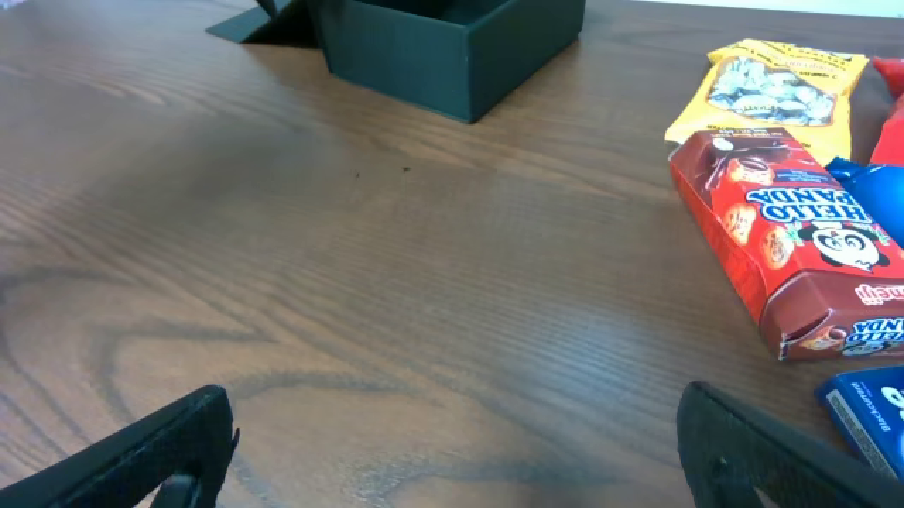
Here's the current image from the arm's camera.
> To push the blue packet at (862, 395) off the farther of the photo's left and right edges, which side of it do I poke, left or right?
Right.
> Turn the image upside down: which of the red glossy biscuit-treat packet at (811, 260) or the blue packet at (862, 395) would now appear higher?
The blue packet.
